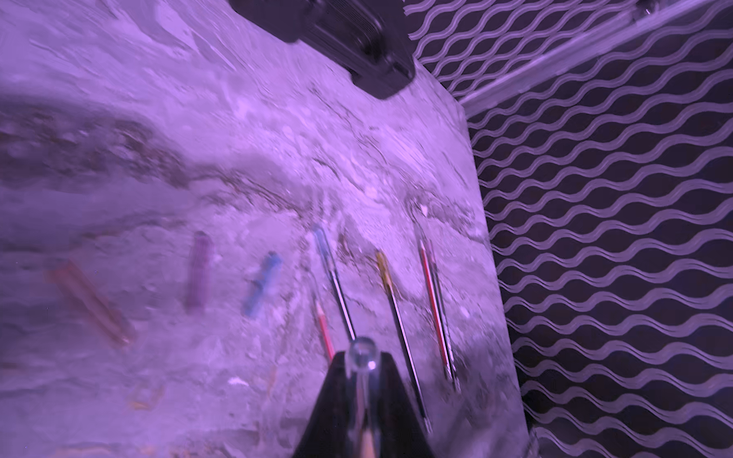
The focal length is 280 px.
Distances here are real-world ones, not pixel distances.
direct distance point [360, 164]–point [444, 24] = 398 mm
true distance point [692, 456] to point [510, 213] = 456 mm
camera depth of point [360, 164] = 335 mm
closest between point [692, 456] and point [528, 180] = point [692, 456]
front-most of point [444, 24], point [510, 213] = point [444, 24]
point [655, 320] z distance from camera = 488 mm
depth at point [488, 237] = 642 mm
